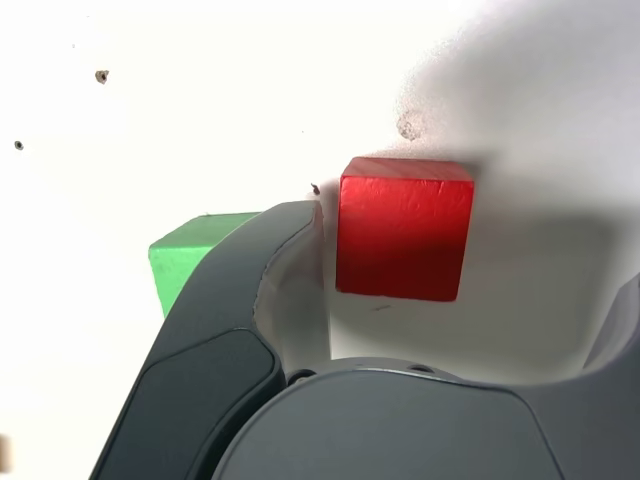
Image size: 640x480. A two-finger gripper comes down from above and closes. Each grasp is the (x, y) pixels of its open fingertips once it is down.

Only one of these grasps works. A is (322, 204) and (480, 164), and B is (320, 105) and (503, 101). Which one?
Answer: A

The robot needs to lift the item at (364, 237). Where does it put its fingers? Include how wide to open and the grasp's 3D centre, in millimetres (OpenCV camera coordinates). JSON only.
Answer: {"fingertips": [[319, 209], [483, 220]], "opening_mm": 62, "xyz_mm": [31, -10, 149]}

